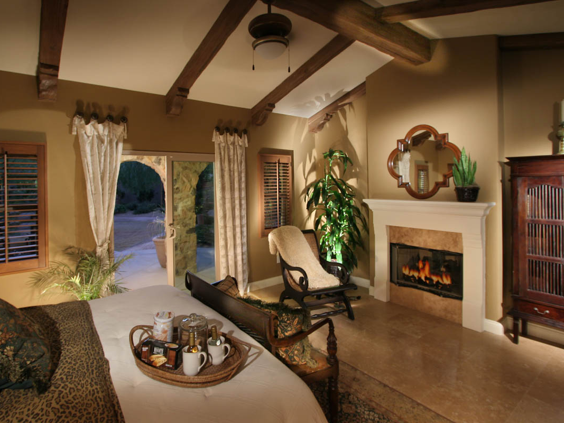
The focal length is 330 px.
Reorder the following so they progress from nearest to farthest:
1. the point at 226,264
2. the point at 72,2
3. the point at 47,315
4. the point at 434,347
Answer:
the point at 47,315
the point at 72,2
the point at 434,347
the point at 226,264

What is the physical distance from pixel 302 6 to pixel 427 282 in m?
3.19

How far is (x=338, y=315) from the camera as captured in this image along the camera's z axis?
3.90 meters

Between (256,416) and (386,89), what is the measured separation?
4023mm

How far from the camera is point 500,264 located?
136 inches

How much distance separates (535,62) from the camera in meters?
3.31

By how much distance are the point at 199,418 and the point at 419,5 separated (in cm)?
328

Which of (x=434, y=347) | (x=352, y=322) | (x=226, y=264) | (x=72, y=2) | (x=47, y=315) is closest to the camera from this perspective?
(x=47, y=315)

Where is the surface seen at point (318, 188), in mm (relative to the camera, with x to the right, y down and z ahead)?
(517, -331, 4826)

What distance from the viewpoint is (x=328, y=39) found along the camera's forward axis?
351 centimetres

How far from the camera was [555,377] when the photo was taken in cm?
266

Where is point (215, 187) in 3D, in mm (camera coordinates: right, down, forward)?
(-915, -329, 4536)

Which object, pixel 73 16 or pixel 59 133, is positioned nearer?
pixel 73 16

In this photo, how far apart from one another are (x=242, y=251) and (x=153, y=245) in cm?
204

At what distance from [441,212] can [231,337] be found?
2.89 m

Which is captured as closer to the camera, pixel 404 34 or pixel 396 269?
pixel 404 34

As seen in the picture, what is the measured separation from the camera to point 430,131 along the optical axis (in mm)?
3846

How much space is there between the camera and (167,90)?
156 inches

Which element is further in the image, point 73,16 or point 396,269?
point 396,269

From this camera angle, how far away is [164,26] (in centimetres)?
283

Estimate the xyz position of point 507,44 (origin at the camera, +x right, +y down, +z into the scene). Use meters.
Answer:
(2.17, -1.61, 3.32)

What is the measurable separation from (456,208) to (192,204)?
10.2ft

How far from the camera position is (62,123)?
334 cm
